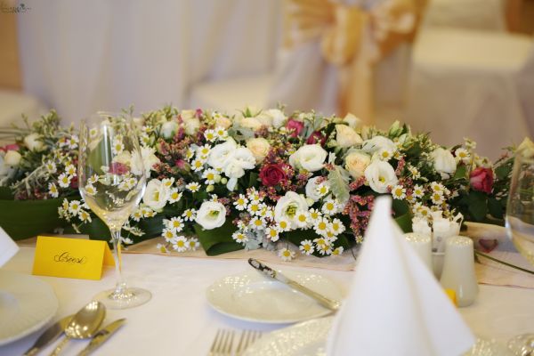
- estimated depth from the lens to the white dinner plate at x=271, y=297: 114.2 centimeters.
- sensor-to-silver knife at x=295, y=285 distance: 113.8 centimeters.
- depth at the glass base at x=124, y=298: 115.5 centimeters.
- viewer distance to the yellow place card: 122.7 centimeters.
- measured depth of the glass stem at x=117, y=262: 116.8 centimeters.
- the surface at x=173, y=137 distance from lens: 134.7 centimeters.
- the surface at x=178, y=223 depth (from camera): 128.3 centimeters.
